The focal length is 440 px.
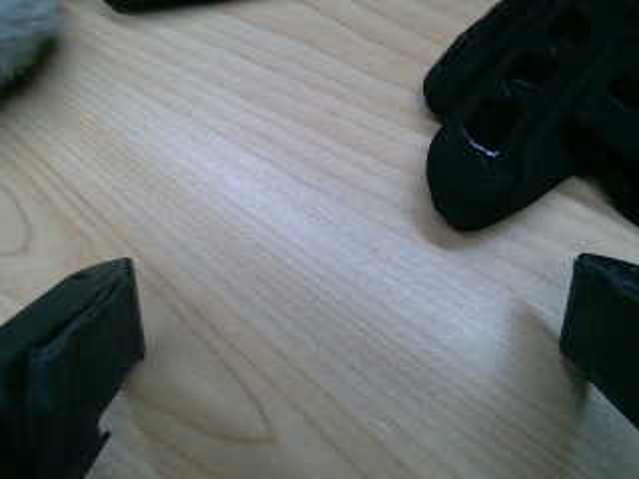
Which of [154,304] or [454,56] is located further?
[454,56]

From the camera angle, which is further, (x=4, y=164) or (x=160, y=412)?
(x=4, y=164)

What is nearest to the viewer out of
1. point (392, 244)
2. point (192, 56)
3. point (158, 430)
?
point (158, 430)

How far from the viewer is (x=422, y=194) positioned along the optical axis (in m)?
0.115

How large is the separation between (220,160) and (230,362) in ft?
0.180

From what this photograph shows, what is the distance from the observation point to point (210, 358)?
0.094m

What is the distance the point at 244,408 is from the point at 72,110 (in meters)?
0.100

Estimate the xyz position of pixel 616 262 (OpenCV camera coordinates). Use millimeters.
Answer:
(52, 4, 77)

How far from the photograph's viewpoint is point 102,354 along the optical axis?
6.6 centimetres

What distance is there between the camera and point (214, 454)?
8.6 centimetres

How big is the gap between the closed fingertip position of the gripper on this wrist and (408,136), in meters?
0.042

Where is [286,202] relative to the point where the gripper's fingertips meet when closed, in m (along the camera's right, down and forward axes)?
(-0.015, -0.016, 0.000)

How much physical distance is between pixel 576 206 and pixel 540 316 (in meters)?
0.034

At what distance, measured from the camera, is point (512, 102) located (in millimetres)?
107

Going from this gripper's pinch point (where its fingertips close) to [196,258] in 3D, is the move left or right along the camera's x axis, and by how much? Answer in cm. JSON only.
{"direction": "left", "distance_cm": 3.6}

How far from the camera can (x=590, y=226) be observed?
4.38 inches

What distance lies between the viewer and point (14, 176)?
115 mm

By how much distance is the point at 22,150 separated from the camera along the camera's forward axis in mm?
119

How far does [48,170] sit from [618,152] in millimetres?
146

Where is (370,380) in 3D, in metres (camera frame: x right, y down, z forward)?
(0.011, 0.030, 0.093)

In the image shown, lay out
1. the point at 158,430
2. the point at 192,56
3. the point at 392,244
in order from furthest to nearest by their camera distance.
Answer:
the point at 192,56, the point at 392,244, the point at 158,430

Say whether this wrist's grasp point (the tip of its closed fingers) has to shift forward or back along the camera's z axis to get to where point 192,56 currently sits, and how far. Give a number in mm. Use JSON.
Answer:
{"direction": "forward", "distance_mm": 25}

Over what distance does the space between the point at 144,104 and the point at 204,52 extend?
27 mm

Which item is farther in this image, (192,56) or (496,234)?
(192,56)

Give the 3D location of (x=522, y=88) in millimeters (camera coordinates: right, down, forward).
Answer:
(51, -38, 109)

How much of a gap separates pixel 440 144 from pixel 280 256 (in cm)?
4.7

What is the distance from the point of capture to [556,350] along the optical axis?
0.097 meters
